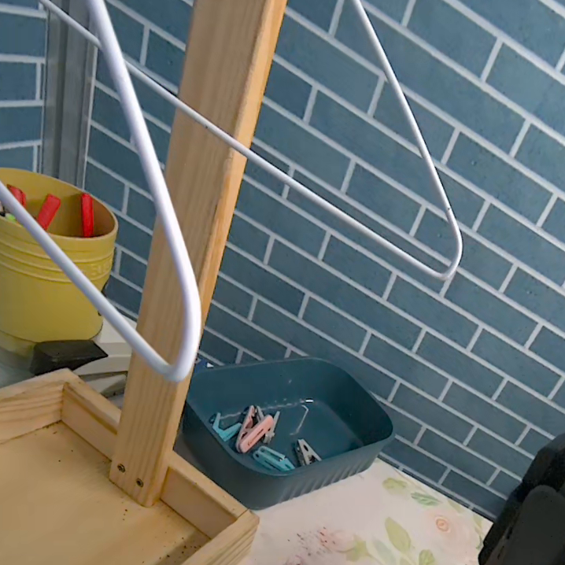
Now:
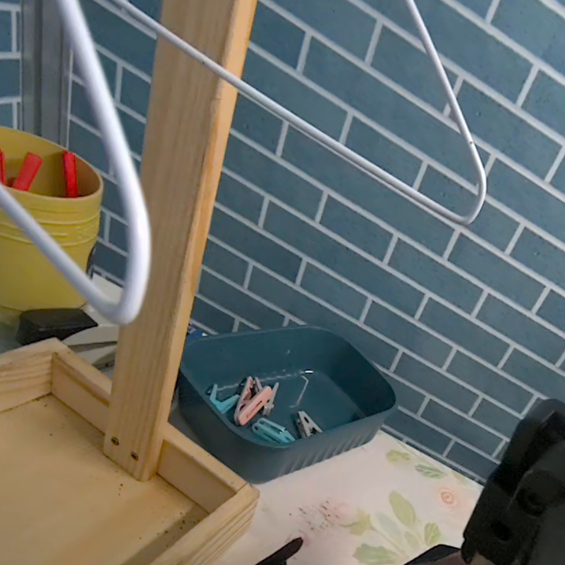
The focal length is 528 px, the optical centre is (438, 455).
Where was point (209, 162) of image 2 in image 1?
[221, 213]
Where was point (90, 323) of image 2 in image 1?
[101, 353]
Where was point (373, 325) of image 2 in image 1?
[372, 357]
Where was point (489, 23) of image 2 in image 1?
[484, 81]
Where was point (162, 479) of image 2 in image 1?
[165, 505]
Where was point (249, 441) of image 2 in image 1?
[249, 469]
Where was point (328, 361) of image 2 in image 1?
[328, 391]
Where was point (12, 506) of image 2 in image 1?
[21, 530]
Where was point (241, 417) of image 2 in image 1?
[243, 445]
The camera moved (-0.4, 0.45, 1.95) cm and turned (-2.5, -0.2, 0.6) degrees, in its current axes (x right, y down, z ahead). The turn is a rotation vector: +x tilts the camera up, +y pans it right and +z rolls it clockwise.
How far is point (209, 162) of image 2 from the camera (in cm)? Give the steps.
Same point in image 1: (221, 213)
Lens distortion: small, but non-square pixels can throw off triangulation
Estimated depth ≈ 32.5 cm
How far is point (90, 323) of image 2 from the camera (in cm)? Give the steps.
Same point in image 1: (101, 353)
Lens distortion: small, but non-square pixels can throw off triangulation
Estimated depth ≈ 52.2 cm
